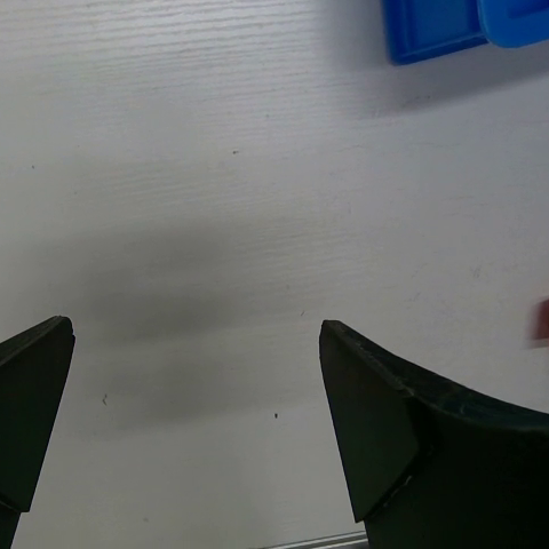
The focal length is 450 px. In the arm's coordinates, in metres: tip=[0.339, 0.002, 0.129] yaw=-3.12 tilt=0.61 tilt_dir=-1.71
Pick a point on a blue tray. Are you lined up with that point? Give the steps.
Blue tray: pixel (426, 29)
Where the gripper would land if lowered straight down: (180, 251)
Offset right in the picture ≈ 0.120 m
Offset up in the picture ≈ 0.113 m
Picture right, in the arm's axes = (cos(yaw), sin(yaw)) = (cos(-3.12), sin(-3.12)) = (-1.000, -0.022)
Picture up, in the arm's axes = (-sin(yaw), cos(yaw)) = (0.022, -1.000)
Move = offset right × picture right + offset up × picture up = 0.120 × (-1.000, -0.022) + 0.113 × (0.022, -1.000) = (-0.118, -0.116) m
New position = tip + move = (0.339, 0.002) + (-0.118, -0.116) = (0.221, -0.114) m
Length of the move = √((-0.118)² + (-0.116)²) = 0.165 m
Lined up (within 0.02 m)? 0.165 ≥ 0.02, so no
